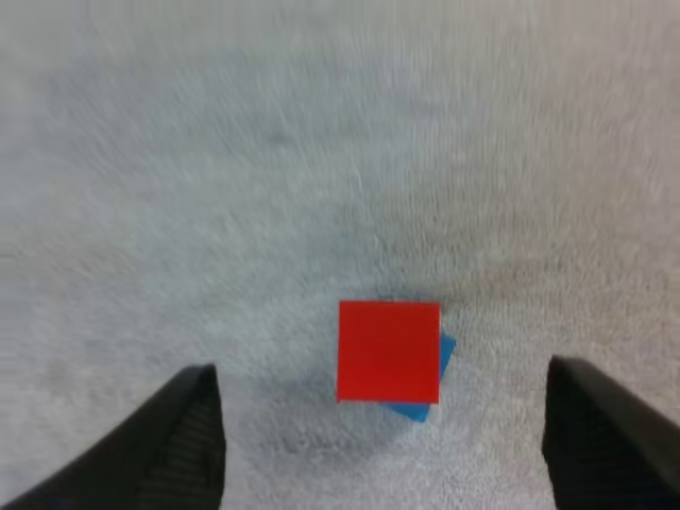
> Let me know whether the surface at (x=276, y=360) is farther from the camera than 26 inches. True or false?
false
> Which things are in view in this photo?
A red cube, a blue block mostly hidden behind it, two dark gripper fingers and a grey surface.
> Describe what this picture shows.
A gripper's two dark fingers are on either side of a red cube that partly covers a blue block on a mottled grey surface.
> So how far away from us is the red cube at (x=389, y=351) in this picture? Round it.
About 10 inches from the camera.
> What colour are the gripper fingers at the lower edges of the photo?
Black
> Find the distance between the surface at (x=372, y=397) and the camera. Round it.
I'd estimate 10 inches.
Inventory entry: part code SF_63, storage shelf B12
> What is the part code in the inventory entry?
SF_63
